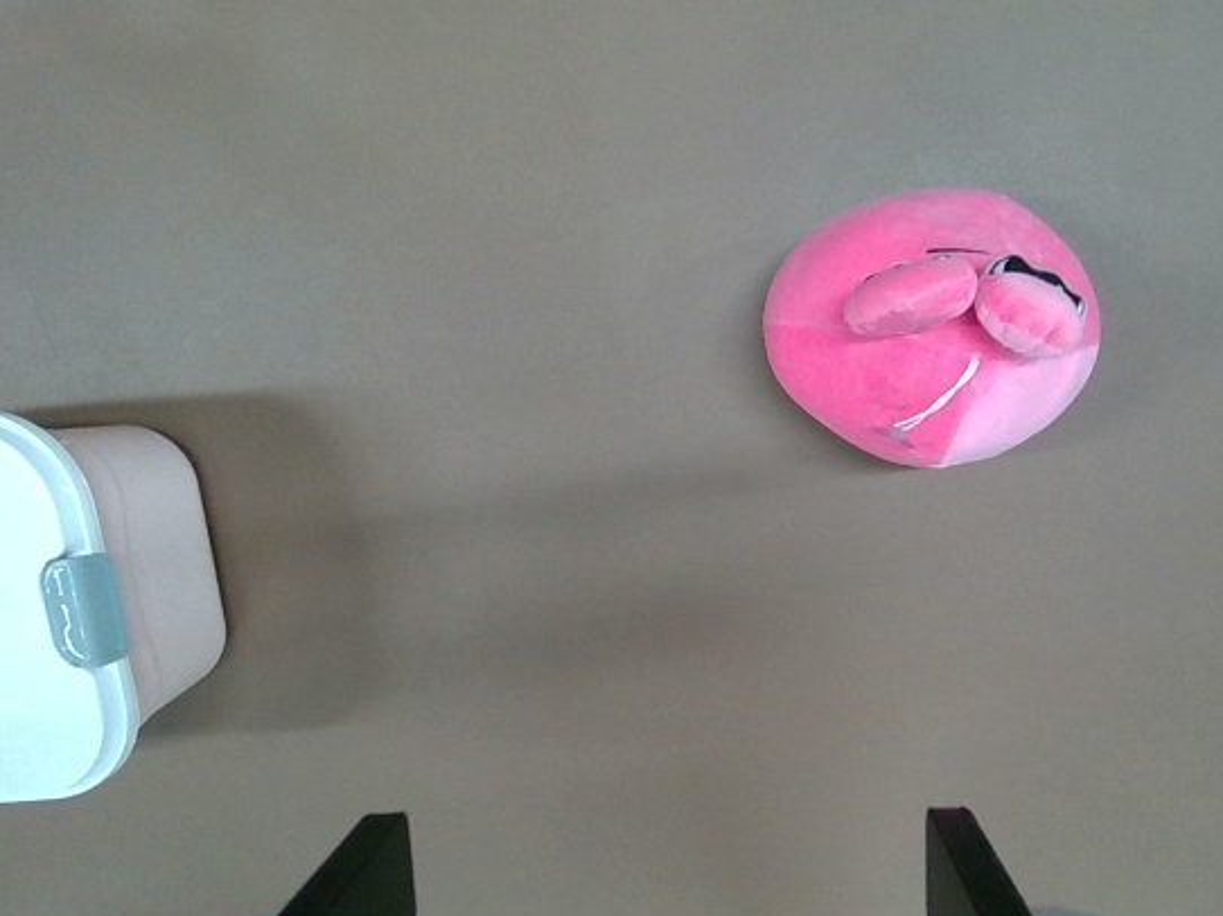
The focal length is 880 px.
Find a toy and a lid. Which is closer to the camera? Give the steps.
Toy: pixel (930, 323), depth: about 41.2 cm
Lid: pixel (68, 691), depth: about 50.7 cm
Comparison: 41.2 < 50.7
Closer: toy
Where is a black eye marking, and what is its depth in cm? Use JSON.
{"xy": [1009, 262], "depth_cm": 42.0}
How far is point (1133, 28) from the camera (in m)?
0.532
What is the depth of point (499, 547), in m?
0.632
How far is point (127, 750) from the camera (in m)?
0.528
